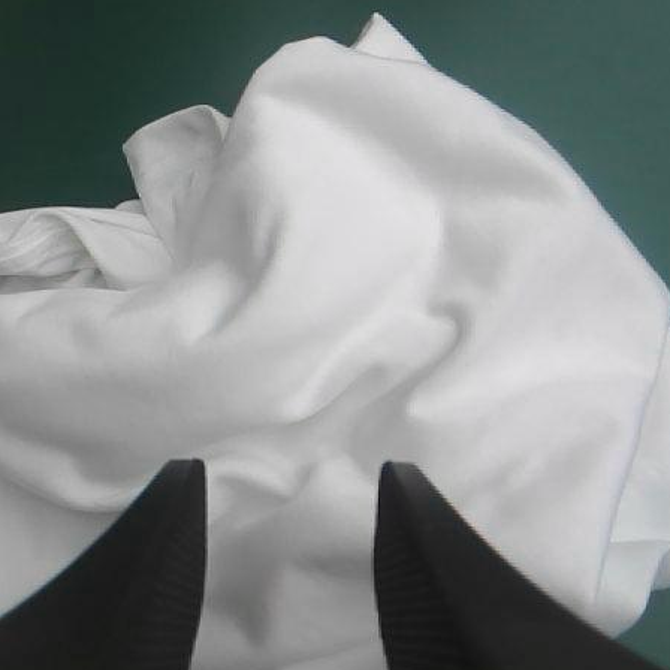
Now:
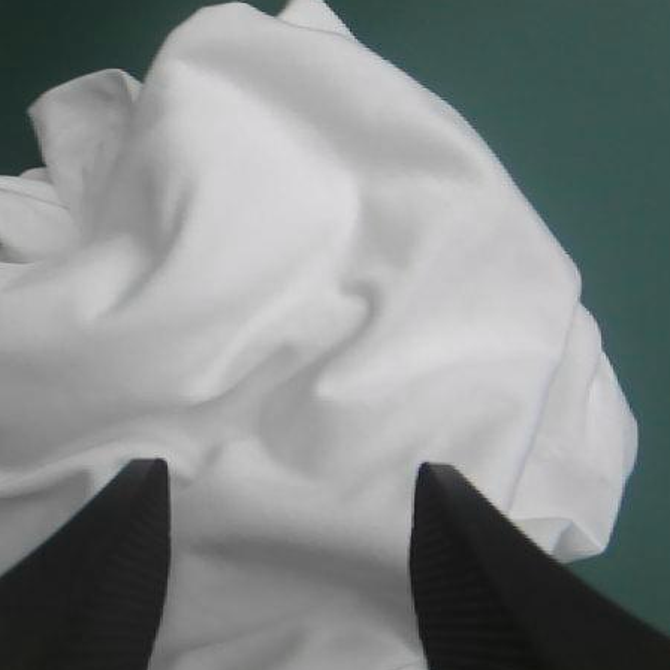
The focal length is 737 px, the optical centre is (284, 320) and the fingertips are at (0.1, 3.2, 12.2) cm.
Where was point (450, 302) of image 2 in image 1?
[540, 324]
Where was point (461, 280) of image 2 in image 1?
[550, 301]
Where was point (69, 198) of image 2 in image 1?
[162, 228]
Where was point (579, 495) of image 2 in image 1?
out of view
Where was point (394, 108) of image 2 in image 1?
[475, 132]
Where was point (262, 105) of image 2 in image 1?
[345, 134]
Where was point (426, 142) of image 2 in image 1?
[510, 166]
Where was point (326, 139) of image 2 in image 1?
[409, 165]
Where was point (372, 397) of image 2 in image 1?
[464, 418]
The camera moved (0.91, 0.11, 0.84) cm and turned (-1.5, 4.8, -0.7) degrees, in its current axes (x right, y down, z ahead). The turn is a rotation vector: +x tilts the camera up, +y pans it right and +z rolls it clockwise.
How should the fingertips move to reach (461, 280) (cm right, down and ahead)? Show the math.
Same point in image 1: (550, 301)
Lens distortion: small
Corrected for the turn = (550, 301) rotated by (1.5, -4.8, 0.7) degrees = (483, 285)
Disparity in x = 483 − 461 = 22 px
Pixels from centre = 483 − 284 = 199 px
Depth = (focal length × move right − pixels from centre × move ahead) / disparity = (737 × 0.91 − 199 × 0.84) / 22 = (670.67 − 167.16) / 22 = 503.51 / 22 = 22.9 cm
Right of the camera = (x − centre x) × depth / focal length = (461 − 284) × 22.9 / 737 = 5.5 cm
Down from the camera = (y − centre y) × depth / focal length = (280 − 320) × 22.9 / 737 = -1.2 cm
Offset = (right, down, depth) − fingertips = (5.5, -1.2, 22.9) − (0.1, 3.2, 12.2) = (5.4, -4.4, 10.7) cm
Would the fingertips close on that exact spot? no
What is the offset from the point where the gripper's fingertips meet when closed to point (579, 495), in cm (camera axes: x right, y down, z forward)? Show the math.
Same point in image 1: out of view, so can't triangulate
Depth by eye ≈ 25.2 cm
Right of the camera = (x − centre x) × depth / focal length = (579 − 284) × 25.2 / 737 = 10.1 cm
Down from the camera = (y − centre y) × depth / focal length = (495 − 320) × 25.2 / 737 = 6.0 cm
Offset = (right, down, depth) − fingertips = (10.1, 6.0, 25.2) − (0.1, 3.2, 12.2) = (10.0, 2.8, 13.0) cm
Would the fingertips close on that exact spot? no
